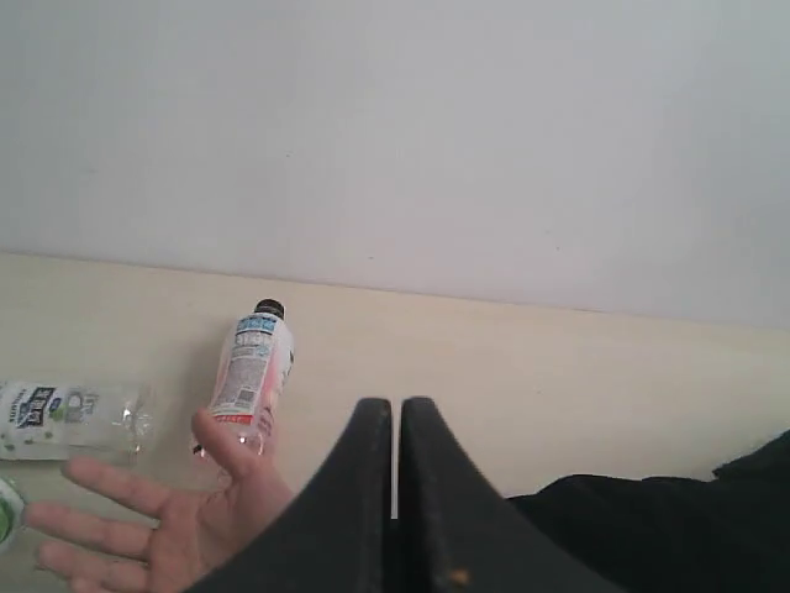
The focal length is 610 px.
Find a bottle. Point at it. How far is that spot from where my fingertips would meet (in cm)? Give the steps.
Where the fingertips would meet: at (390, 435), depth ≈ 12.0 cm
Bottle: at (256, 361), depth ≈ 53.2 cm
Ahead = object depth − fingertip depth = 53.2 − 12.0 = 41.2 cm
Right of the fingertips ≈ -11.9 cm
Down from the fingertips ≈ 4.5 cm
Straight-line distance = √(ahead² + right² + down²) = √(41.2² + (-11.9)² + 4.5²) = 43.1 cm
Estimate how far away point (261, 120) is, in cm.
64.6
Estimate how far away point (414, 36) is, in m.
0.58
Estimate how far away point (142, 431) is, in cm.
52.4
